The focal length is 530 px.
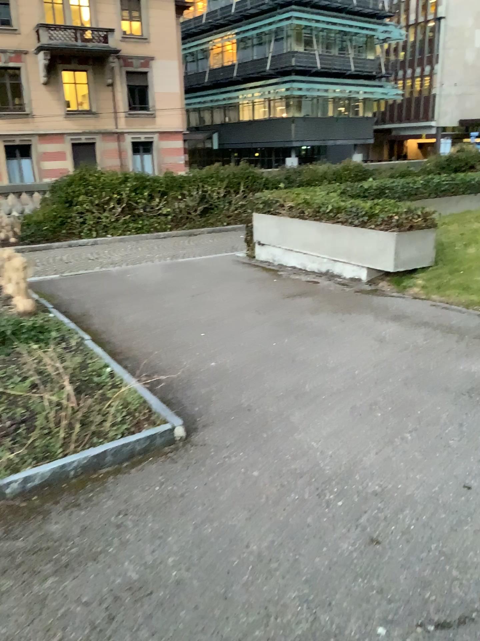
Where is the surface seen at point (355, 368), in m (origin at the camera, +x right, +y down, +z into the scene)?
(0.77, 0.36, 3.54)

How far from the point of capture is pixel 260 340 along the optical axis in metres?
4.16

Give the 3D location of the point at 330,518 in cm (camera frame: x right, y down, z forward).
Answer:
(36, 81, 211)

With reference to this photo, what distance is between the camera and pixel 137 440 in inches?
101

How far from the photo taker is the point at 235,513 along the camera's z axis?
7.08 feet

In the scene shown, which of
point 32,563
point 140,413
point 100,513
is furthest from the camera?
point 140,413

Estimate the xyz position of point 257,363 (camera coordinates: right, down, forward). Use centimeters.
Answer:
(13, 35, 372)

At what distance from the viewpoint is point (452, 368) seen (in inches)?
136

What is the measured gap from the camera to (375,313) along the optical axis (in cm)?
465

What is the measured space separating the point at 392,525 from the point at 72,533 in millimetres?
1252

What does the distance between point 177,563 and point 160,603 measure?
0.18m

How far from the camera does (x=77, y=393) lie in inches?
126

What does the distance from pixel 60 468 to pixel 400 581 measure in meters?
1.51

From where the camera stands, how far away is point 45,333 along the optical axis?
411 centimetres

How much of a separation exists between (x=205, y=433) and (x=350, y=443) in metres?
0.75

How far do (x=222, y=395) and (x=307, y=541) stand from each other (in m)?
1.35

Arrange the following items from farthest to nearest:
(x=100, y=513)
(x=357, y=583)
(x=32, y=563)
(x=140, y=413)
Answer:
(x=140, y=413), (x=100, y=513), (x=32, y=563), (x=357, y=583)

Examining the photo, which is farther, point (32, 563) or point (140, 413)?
point (140, 413)

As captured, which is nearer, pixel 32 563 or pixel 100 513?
pixel 32 563

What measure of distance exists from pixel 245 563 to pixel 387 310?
10.6 ft

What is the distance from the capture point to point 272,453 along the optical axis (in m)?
2.58

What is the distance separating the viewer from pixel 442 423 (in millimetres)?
2781
